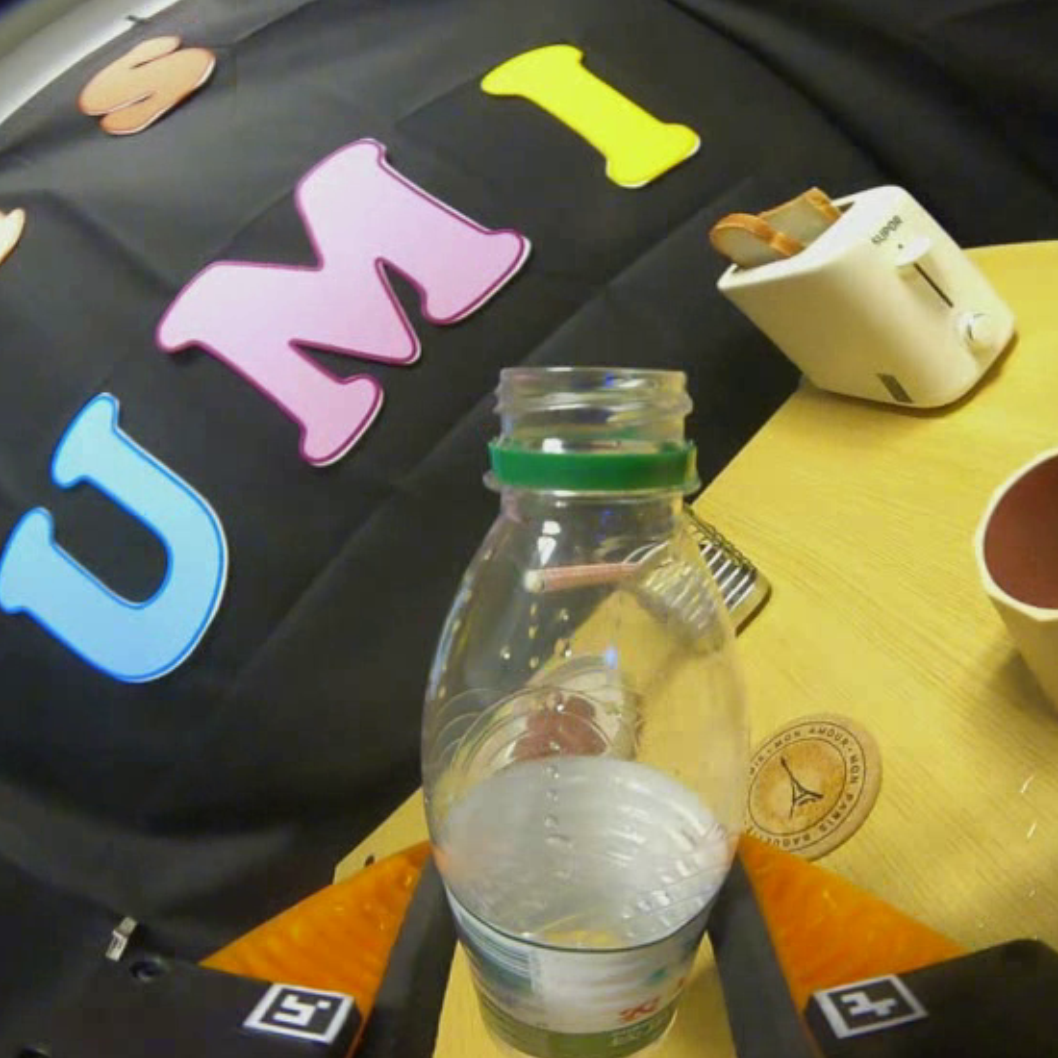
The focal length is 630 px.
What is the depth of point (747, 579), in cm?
46.4
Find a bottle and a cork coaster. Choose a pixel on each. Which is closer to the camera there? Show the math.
Bottle: pixel (587, 683), depth ≈ 9.0 cm
Cork coaster: pixel (810, 776), depth ≈ 31.3 cm
Comparison: 9.0 < 31.3
Answer: bottle
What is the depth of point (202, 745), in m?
0.681
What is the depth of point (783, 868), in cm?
11.9
